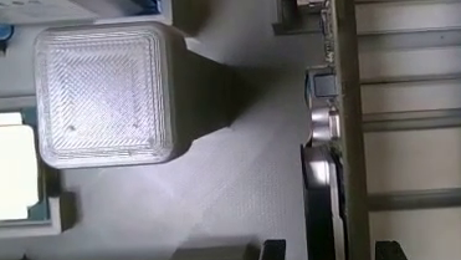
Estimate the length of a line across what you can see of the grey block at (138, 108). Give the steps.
Actual span ≈ 2.9 cm
Opposite edges: (134, 21), (142, 164)
Span in the image = √((142 − 134)² + (164 − 21)²) = 143 px
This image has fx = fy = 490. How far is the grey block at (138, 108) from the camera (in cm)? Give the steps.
Depth = focal length × actual span / span in the image = 490 × 2.9 / 143 = 9.9 cm
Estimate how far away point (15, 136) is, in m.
0.221
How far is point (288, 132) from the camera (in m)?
0.236
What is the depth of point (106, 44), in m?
0.097
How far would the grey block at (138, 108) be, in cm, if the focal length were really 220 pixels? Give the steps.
Depth = focal length × actual span / span in the image = 220 × 2.9 / 143 = 4.5 cm
